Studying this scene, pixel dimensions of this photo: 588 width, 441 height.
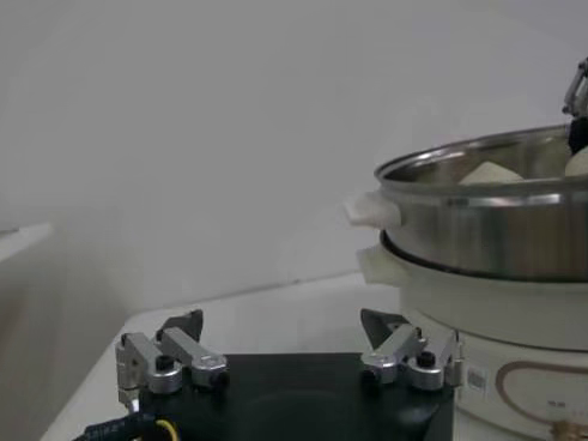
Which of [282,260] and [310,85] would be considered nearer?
[310,85]

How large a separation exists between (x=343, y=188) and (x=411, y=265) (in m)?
0.364

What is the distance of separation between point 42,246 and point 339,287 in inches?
21.67

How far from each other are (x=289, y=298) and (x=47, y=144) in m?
0.502

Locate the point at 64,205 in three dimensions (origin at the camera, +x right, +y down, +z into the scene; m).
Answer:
(-0.418, -0.027, 0.681)

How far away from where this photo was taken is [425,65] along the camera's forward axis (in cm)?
67.2

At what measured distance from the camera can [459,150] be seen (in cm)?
50.3

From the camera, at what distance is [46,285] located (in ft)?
2.334

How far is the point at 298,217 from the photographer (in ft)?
2.342

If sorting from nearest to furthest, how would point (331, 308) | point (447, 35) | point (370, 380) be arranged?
point (370, 380)
point (331, 308)
point (447, 35)

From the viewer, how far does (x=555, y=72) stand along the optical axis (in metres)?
0.682

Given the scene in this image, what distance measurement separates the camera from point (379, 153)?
2.294ft

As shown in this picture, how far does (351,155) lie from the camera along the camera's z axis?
2.285 feet

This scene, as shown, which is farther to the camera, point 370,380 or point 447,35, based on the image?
point 447,35

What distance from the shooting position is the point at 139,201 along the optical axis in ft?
2.260

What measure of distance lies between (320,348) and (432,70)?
486mm

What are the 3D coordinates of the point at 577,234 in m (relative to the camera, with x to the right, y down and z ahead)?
(0.181, 0.009, 0.265)

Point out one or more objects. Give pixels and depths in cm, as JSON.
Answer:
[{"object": "steamer", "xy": [522, 227], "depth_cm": 27.8}]
